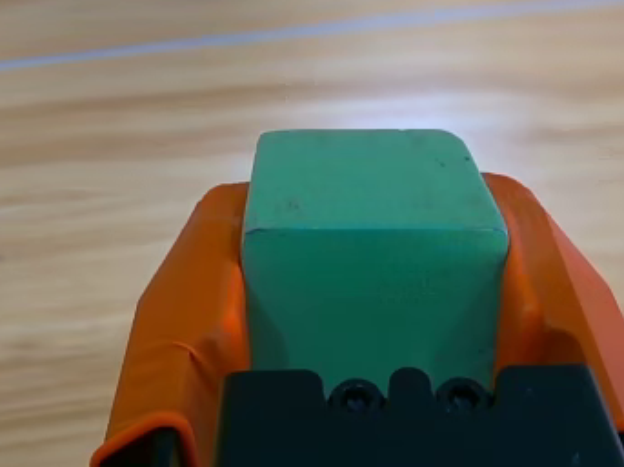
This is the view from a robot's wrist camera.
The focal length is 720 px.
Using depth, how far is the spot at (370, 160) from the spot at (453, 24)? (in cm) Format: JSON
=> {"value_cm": 21.6}
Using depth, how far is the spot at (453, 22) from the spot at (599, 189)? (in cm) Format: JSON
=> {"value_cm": 11.1}
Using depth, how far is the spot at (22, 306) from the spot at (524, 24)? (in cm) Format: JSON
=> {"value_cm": 27.2}
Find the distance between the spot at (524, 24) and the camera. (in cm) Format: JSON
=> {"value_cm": 32.1}
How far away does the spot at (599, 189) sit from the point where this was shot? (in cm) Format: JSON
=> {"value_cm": 34.9}
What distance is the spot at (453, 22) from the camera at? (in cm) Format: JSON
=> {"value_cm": 31.9}
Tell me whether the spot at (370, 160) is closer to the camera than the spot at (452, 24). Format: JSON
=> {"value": true}
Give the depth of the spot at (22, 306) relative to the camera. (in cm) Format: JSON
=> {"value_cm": 34.9}
